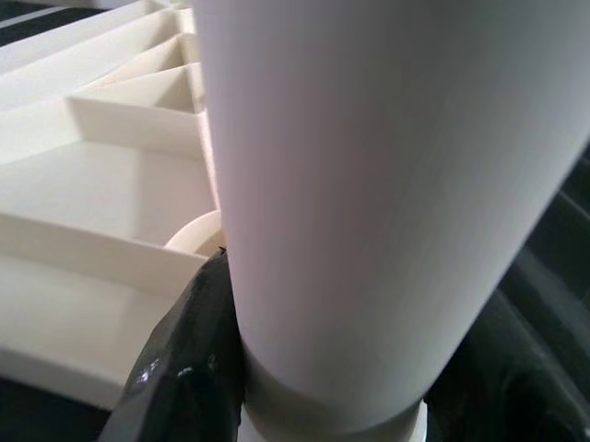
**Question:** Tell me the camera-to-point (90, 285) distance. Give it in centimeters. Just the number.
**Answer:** 18.3

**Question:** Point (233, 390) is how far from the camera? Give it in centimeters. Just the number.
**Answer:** 6.1

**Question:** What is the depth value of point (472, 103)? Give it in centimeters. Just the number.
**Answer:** 3.9

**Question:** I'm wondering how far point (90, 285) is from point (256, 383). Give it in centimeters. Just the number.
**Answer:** 15.2

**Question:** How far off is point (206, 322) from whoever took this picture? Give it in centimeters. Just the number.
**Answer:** 6.1

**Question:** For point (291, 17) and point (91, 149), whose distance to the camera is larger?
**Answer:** point (91, 149)

